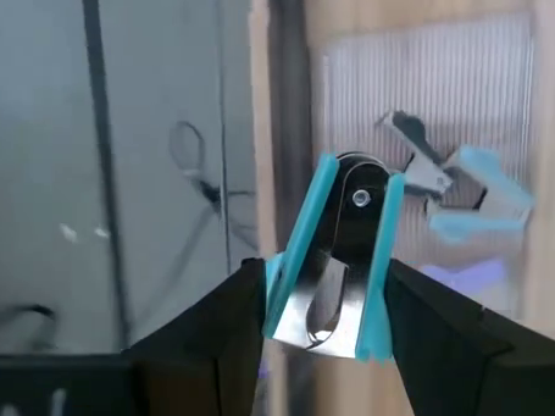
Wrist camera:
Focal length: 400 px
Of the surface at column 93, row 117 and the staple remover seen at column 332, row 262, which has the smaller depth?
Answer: staple remover seen at column 332, row 262
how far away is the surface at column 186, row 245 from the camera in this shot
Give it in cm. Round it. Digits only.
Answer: 137
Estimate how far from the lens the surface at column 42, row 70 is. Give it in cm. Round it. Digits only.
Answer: 151
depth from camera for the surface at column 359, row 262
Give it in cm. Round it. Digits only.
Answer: 10
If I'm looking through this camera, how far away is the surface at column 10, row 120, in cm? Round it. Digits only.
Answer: 162
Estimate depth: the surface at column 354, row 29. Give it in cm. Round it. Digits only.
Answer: 24
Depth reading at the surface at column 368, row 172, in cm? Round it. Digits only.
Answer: 10
